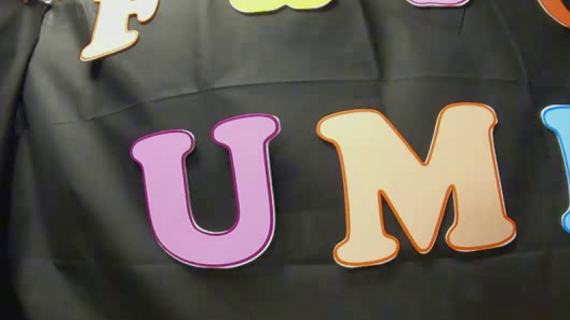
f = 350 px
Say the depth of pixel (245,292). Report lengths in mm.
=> 581mm.
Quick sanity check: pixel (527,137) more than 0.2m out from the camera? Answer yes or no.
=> Yes.
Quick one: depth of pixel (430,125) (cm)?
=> 56.6cm.
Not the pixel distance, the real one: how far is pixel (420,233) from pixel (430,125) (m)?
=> 0.210m.
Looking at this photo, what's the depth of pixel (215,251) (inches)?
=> 23.5in.
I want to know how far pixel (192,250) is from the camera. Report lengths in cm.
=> 60.6cm.
